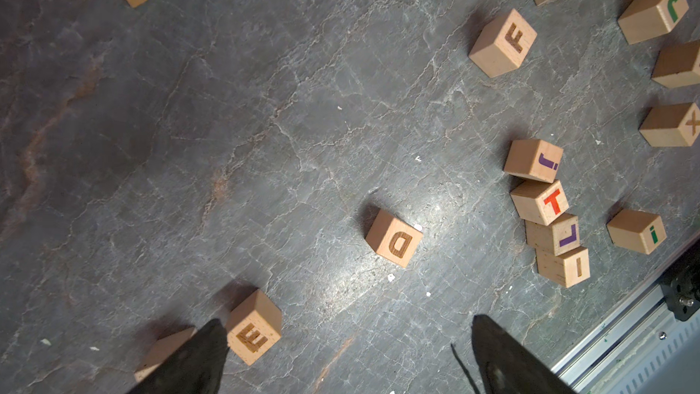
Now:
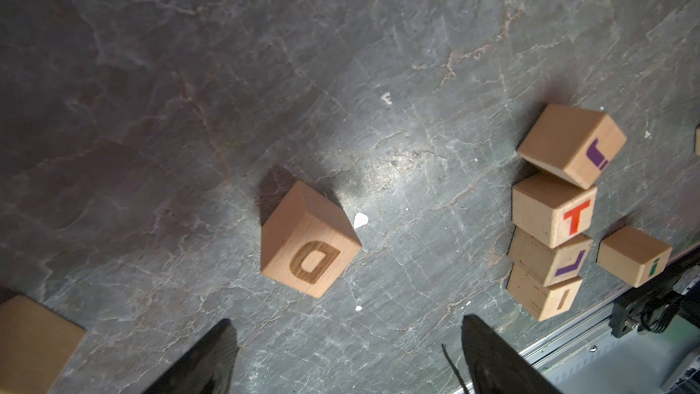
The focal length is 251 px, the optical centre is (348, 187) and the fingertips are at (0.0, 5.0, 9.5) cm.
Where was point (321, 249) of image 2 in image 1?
[402, 236]
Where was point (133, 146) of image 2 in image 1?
[309, 204]
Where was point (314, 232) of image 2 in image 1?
[397, 227]
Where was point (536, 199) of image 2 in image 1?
[524, 196]
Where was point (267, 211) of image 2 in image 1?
[367, 228]
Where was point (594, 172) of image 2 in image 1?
[551, 172]
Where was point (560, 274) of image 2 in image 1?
[564, 245]
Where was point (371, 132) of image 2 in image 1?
[413, 177]
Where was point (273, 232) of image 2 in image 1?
[373, 237]
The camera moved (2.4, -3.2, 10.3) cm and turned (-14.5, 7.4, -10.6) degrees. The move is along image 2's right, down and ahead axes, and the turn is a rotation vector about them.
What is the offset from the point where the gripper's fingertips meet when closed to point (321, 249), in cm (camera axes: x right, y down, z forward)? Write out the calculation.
In image 1: (402, 236)
Lens distortion: small
Corrected for the turn = (402, 236) rotated by (14.5, -7.4, 10.6) degrees = (364, 178)
Shift in y = 178 − 249 = -71 px
Pixels from centre = 178 − 187 = -9 px
Depth = (focal length × move down − pixels from centre × move ahead) / shift = (251 × (-3.2) − (-9) × 10.3) / (-71) = (-803.2 − (-92.7)) / (-71) = -710.5 / (-71) = 10.0 cm
Right of the camera ≈ -1.1 cm
Down from the camera ≈ 2.3 cm
From the fingertips = (right, down, depth) − fingertips = (-1.1, 2.3, 10.0) − (0.0, 5.0, 9.5) = (-1.1, -2.7, 0.5) cm
Is that point where the fingertips would close? no
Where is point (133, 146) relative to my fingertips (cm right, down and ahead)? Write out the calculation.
In image 1: (309, 204)
Lens distortion: small
Corrected for the turn = (309, 204) rotated by (14.5, -7.4, 10.6) degrees = (277, 129)
Shift in x = 277 − 133 = 144 px
Pixels from centre = 277 − 348 = -71 px
Depth = (focal length × move right − pixels from centre × move ahead) / shift = (251 × 2.4 − (-71) × 10.3) / 144 = (602.4 − (-731.3)) / 144 = 1333.7 / 144 = 9.3 cm
Right of the camera = (x − centre x) × depth / focal length = (133 − 348) × 9.3 / 251 = -8.0 cm
Down from the camera = (y − centre y) × depth / focal length = (146 − 187) × 9.3 / 251 = -1.5 cm
From the fingertips = (right, down, depth) − fingertips = (-8.0, -1.5, 9.3) − (0.0, 5.0, 9.5) = (-8.0, -6.5, -0.2) cm
Is that point where the fingertips would close? no
